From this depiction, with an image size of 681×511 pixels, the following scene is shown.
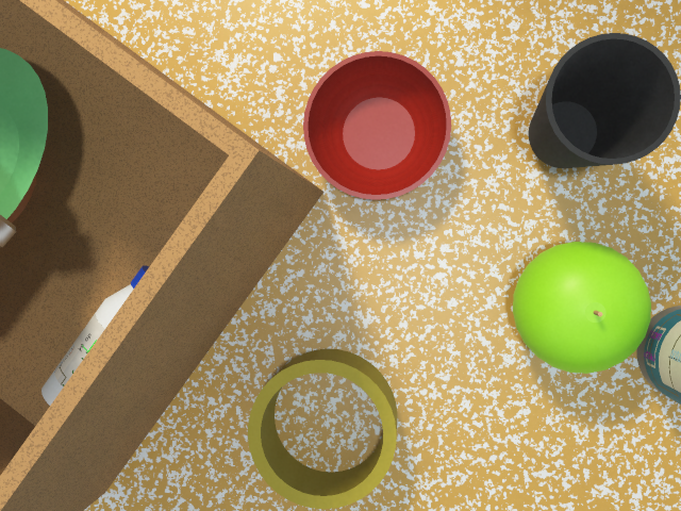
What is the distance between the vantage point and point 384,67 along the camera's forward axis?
471 mm

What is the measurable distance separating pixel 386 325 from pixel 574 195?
0.493 feet

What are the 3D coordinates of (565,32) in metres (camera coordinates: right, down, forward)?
(0.148, -0.146, 0.483)

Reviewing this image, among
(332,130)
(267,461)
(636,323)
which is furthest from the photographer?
(332,130)

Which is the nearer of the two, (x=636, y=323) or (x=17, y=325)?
(x=636, y=323)

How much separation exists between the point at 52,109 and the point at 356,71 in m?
0.215

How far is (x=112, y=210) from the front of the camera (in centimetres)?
50.9

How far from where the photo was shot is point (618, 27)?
0.480 m

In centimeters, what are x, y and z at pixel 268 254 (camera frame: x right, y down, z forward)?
(-4.5, 0.0, 46.5)

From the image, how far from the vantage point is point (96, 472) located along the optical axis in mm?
428

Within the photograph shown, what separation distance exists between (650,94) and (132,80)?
26.9 cm

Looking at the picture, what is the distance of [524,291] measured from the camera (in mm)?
438

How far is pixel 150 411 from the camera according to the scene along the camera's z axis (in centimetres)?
45.8

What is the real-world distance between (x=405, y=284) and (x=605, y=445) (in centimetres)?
16.8

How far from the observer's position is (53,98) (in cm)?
51.2

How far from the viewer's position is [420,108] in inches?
18.94

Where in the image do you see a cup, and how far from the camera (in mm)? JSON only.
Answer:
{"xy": [605, 103], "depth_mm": 450}

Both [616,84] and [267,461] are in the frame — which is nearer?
[616,84]

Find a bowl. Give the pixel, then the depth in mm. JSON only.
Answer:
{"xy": [377, 125], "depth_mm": 491}
